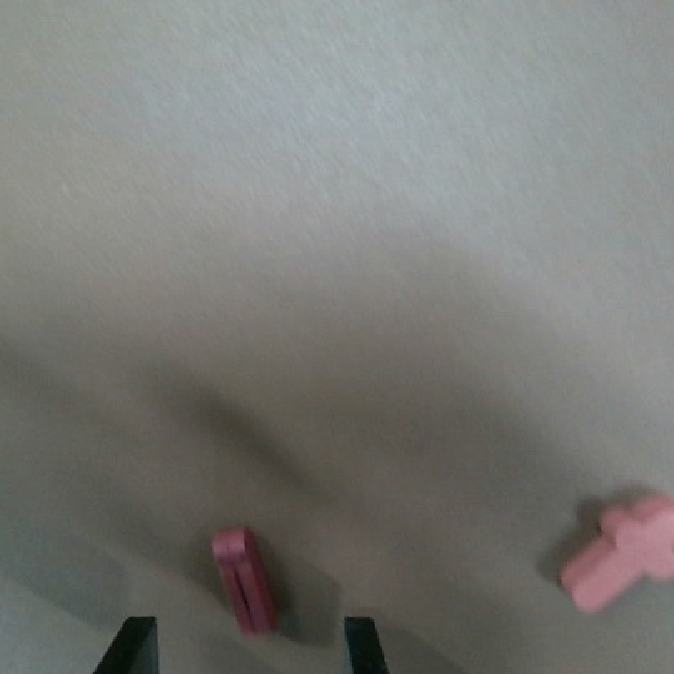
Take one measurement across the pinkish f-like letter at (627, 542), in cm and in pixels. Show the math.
True span ≈ 1.8 cm
Endpoints: (611, 505), (644, 578)
Span in pixels = √((644 - 611)² + (578 - 505)²) = 80 px
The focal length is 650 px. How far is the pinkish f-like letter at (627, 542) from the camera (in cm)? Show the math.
Depth = focal length × true span / span in pixels = 650 × 1.8 / 80 = 14.6 cm
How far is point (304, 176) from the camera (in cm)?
13.5
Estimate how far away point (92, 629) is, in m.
0.170
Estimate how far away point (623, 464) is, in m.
0.145
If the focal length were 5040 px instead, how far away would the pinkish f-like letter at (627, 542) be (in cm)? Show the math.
Depth = focal length × true span / span in pixels = 5040 × 1.8 / 80 = 113.4 cm
